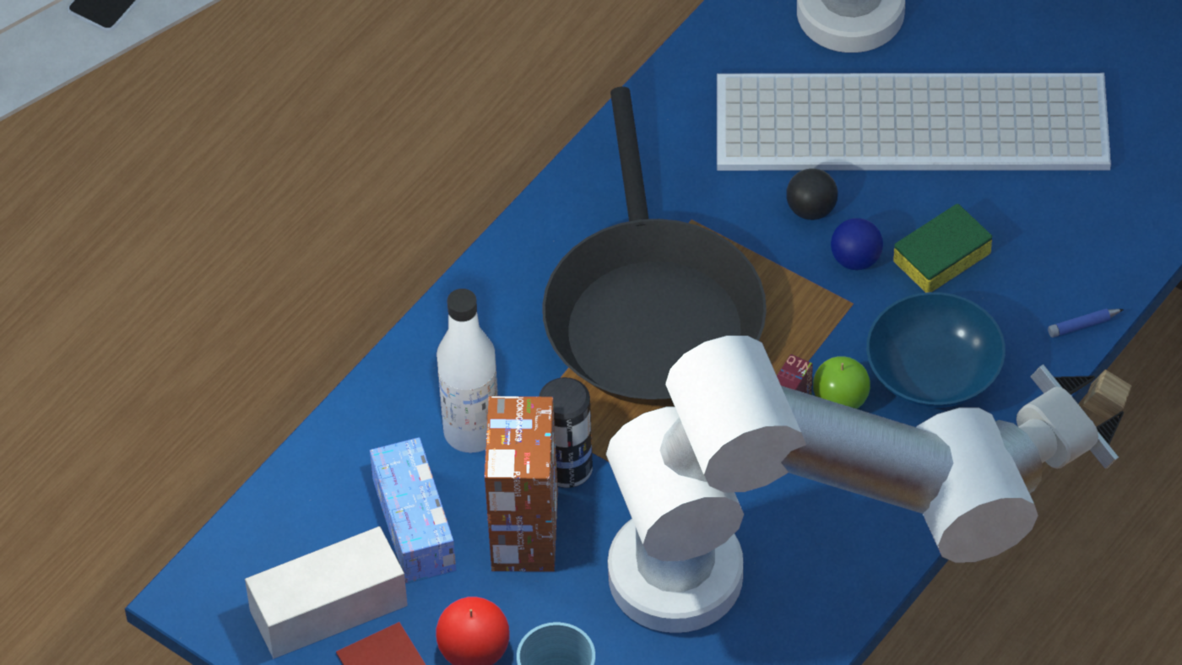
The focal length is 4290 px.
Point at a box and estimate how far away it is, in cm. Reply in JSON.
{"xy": [413, 510], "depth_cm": 443.2}
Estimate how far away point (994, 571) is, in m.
5.210
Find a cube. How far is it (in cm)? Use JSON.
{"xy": [1107, 395], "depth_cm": 441.6}
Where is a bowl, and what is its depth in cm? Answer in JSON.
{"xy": [935, 349], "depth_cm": 460.4}
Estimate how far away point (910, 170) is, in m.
4.751
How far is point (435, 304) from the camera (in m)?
4.659
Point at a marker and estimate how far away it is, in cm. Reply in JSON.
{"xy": [1082, 321], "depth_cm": 461.1}
